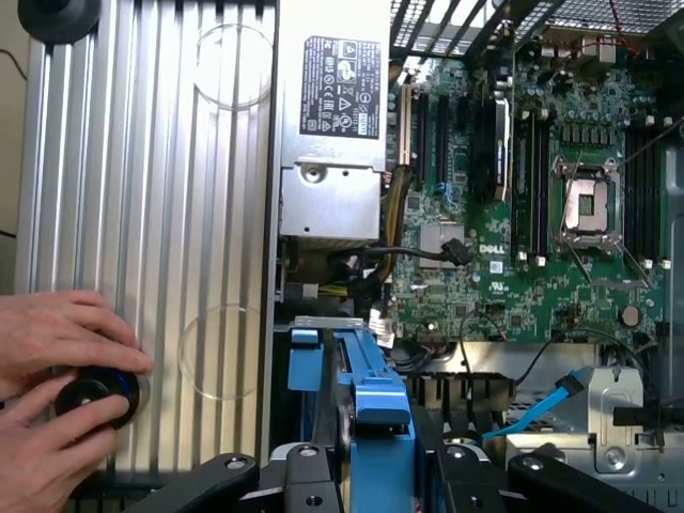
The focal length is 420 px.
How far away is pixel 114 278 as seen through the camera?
16.35 inches

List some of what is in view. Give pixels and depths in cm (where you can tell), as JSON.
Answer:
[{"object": "motherboard", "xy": [534, 246], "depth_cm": 41.8}, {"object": "black knob", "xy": [95, 394], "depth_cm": 35.9}, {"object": "ribbed metal plate", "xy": [160, 192], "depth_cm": 42.3}, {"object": "blue carrier", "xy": [370, 406]}]

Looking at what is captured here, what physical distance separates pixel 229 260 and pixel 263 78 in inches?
7.54

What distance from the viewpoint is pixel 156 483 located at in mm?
400

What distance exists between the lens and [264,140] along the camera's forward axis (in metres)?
0.434

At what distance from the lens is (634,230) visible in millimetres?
436

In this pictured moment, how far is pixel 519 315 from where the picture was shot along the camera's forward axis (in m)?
0.425

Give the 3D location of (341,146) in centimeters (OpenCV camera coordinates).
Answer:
(0.0, -7.2, 26.5)

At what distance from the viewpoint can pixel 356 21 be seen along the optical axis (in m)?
0.269

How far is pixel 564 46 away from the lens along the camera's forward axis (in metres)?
0.422

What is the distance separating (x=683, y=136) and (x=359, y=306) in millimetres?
382

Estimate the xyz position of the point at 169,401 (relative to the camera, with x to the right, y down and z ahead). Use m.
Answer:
(-0.171, 0.139, 0.416)

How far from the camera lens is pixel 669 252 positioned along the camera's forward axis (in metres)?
0.437

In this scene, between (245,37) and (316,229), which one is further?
(245,37)

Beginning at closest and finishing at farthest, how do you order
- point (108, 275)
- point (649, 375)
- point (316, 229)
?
1. point (316, 229)
2. point (108, 275)
3. point (649, 375)

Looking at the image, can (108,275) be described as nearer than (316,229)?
No

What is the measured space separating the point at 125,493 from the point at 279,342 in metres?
0.251

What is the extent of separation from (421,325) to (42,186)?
1.314 ft
